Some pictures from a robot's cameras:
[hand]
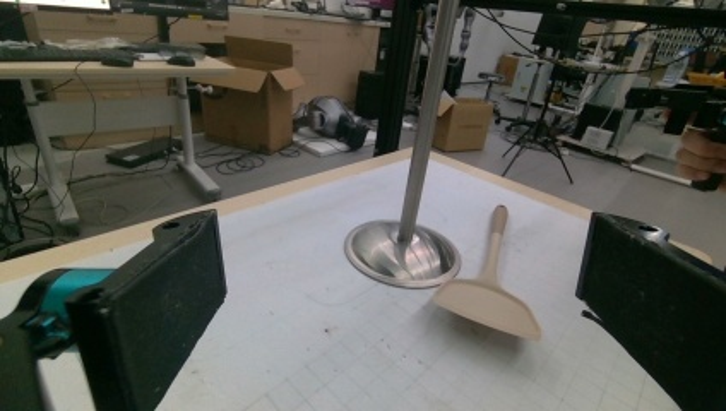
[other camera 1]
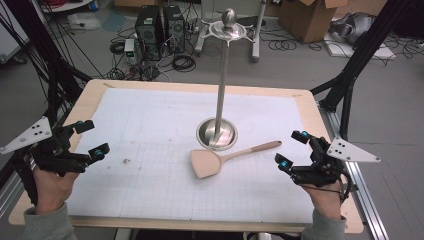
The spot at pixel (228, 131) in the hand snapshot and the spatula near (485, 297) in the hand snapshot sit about 244 centimetres from each other.
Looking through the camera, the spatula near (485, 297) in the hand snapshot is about 39 centimetres away.
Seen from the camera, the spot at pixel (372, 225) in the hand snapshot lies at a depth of 52 centimetres.
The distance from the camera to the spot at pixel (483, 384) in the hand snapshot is 32 centimetres.
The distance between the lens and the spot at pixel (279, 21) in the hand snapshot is 276 centimetres.
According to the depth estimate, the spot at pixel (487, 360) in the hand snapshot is 34 centimetres from the camera.
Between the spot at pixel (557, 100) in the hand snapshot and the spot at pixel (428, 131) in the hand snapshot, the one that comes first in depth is the spot at pixel (428, 131) in the hand snapshot.
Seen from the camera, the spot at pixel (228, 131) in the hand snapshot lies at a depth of 251 centimetres.
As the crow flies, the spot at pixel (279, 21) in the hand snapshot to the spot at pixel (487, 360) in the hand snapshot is 295 centimetres.
